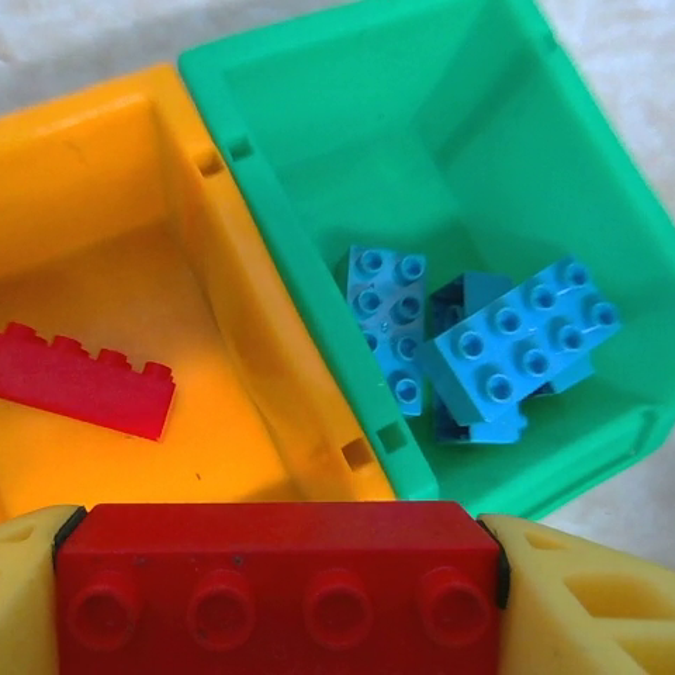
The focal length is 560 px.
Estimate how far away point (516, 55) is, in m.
0.19
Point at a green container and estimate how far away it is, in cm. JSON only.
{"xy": [433, 127], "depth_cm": 24.2}
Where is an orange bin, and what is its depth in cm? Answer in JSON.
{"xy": [83, 217], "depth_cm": 19.9}
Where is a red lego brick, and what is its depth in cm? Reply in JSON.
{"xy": [367, 587], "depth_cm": 7.3}
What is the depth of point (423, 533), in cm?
7.9
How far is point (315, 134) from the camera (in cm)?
22.5
